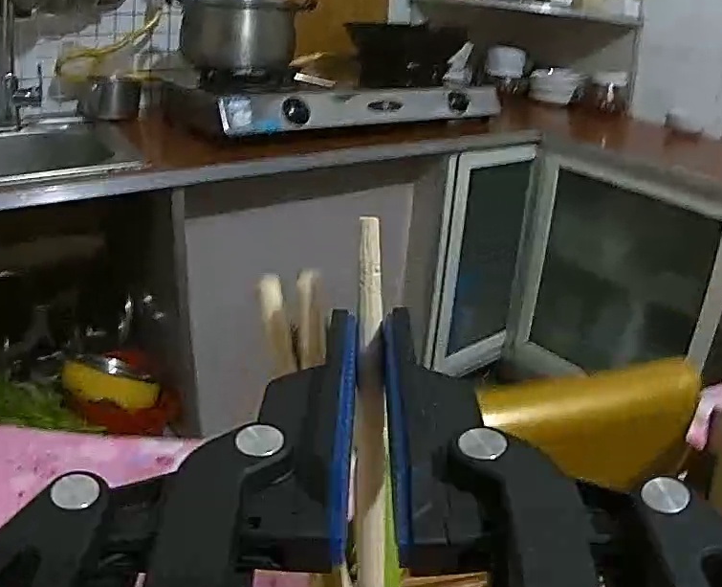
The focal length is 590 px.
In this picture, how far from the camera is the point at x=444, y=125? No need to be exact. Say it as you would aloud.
One hundred twenty-six centimetres.

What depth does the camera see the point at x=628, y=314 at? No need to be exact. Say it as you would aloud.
One hundred thirty-three centimetres.

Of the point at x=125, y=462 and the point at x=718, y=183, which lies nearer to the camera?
The point at x=125, y=462.

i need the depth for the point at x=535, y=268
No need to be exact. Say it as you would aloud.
One hundred forty-eight centimetres.

